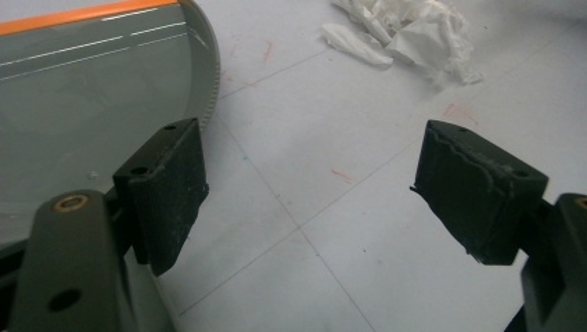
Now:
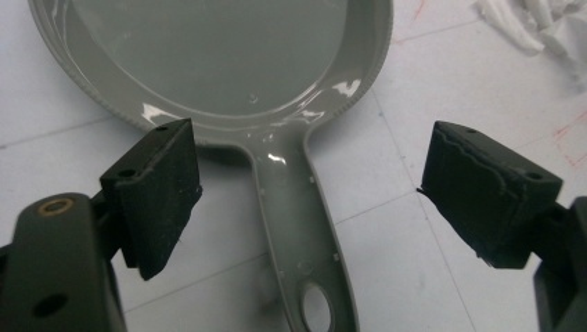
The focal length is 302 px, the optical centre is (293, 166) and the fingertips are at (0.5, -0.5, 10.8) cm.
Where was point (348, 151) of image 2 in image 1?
[214, 205]
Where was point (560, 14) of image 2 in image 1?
[394, 30]
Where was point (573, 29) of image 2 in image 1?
[410, 40]
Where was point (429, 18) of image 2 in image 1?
[280, 57]
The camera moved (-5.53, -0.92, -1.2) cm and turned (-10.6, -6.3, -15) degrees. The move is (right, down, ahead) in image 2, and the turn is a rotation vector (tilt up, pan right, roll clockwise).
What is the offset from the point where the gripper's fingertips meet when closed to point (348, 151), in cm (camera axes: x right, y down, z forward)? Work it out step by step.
Match in image 1: (214, 205)
Lens distortion: small
Corrected for the turn = (214, 205) rotated by (10.6, 6.3, 15) degrees = (248, 132)
Parallax in x = 248 - 348 = -100 px
Pixels from centre = 248 - 293 = -45 px
Depth = (focal length * move right - pixels from centre * move ahead) / parallax = (302 * (-5.53) - (-45) * (-1.2)) / (-100) = (-1670.06 - 54) / (-100) = -1724.06 / (-100) = 17.2 cm
Right of the camera = (x - centre x) * depth / focal length = (348 - 293) * 17.2 / 302 = 3.1 cm
Down from the camera = (y - centre y) * depth / focal length = (151 - 166) * 17.2 / 302 = -0.9 cm
From the fingertips = (right, down, depth) - fingertips = (3.1, -0.9, 17.2) - (0.5, -0.5, 10.8) = (2.6, -0.4, 6.4) cm
Between the fingers? no
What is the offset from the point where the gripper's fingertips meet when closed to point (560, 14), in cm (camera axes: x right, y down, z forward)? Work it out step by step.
Match in image 1: (394, 30)
Lens distortion: small
Corrected for the turn = (394, 30) rotated by (10.6, 6.3, 15) degrees = (491, -11)
Parallax in x = 491 - 560 = -69 px
Pixels from centre = 491 - 293 = 198 px
Depth = (focal length * move right - pixels from centre * move ahead) / parallax = (302 * (-5.53) - 198 * (-1.2)) / (-69) = (-1670.06 - (-237.6)) / (-69) = -1432.46 / (-69) = 20.8 cm
Right of the camera = (x - centre x) * depth / focal length = (560 - 293) * 20.8 / 302 = 18.4 cm
Down from the camera = (y - centre y) * depth / focal length = (14 - 166) * 20.8 / 302 = -10.5 cm
From the fingertips = (right, down, depth) - fingertips = (18.4, -10.5, 20.8) - (0.5, -0.5, 10.8) = (17.9, -10.0, 10.0) cm
Between the fingers? no
